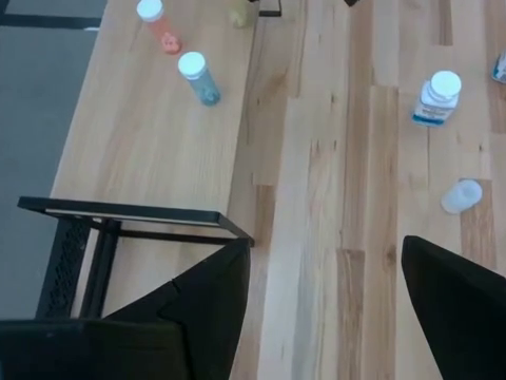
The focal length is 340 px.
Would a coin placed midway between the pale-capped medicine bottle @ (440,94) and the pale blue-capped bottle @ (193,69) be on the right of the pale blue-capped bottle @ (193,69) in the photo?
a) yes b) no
a)
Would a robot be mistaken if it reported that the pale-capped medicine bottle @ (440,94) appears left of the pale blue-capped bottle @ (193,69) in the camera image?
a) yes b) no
a)
